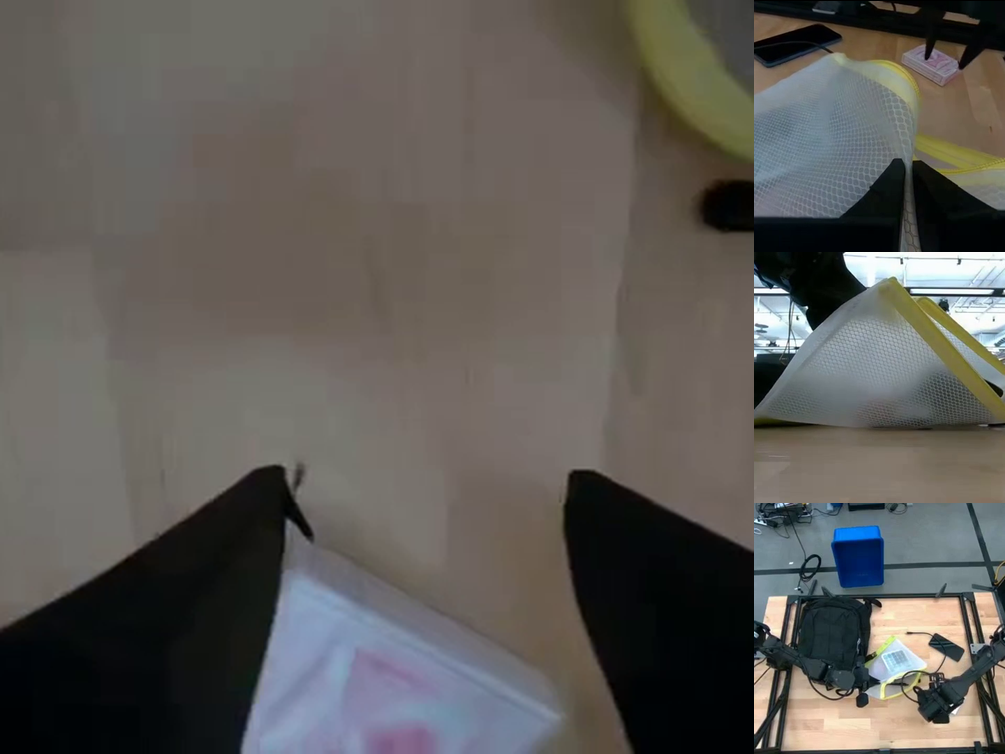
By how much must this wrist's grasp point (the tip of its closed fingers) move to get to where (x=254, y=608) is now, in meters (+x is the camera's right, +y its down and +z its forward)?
(-0.022, 0.008, -0.032)

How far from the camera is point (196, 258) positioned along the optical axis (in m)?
0.150

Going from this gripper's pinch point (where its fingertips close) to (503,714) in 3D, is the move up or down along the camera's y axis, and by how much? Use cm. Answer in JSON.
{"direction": "down", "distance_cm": 6.8}

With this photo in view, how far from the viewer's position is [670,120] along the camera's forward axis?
0.501 ft

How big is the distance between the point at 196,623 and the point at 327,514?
11.3cm

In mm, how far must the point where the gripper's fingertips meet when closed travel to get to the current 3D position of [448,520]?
70

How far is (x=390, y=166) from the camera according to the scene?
149 millimetres

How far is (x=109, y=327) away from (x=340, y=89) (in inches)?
2.86

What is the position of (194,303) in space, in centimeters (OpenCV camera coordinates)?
(-4.1, -1.7, 15.3)

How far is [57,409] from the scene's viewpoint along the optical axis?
15.7cm

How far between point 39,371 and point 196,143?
6.3cm

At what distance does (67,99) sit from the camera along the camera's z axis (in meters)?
0.138

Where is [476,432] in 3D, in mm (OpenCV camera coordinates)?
(25, 14, 170)

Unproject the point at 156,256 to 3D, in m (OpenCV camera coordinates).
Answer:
(-0.049, -0.026, 0.149)

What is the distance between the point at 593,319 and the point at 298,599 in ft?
0.316

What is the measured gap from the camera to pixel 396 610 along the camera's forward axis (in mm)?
169

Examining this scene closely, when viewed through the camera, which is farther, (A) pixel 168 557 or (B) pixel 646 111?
(B) pixel 646 111

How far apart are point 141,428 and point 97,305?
0.031 m

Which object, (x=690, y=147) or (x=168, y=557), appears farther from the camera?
(x=690, y=147)

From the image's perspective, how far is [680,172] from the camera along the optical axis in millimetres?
157

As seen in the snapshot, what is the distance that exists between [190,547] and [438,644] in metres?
0.111

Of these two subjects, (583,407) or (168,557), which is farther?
(583,407)

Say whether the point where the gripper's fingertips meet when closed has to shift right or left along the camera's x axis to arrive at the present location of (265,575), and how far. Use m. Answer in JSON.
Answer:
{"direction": "left", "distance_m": 0.022}

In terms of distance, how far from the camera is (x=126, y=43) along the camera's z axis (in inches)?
5.34

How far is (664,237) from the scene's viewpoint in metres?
0.161
